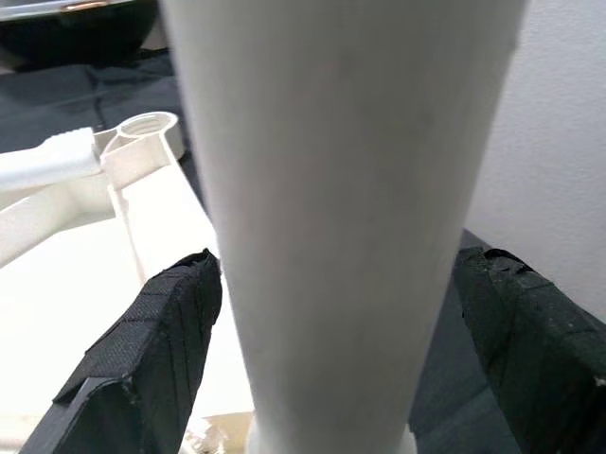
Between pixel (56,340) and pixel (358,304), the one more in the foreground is pixel (358,304).
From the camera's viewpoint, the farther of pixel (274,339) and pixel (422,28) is pixel (274,339).
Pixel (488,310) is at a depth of 8 centimetres.
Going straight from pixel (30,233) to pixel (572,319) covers 29 centimetres.
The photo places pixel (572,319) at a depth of 7 centimetres.
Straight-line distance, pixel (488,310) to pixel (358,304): 4 centimetres.
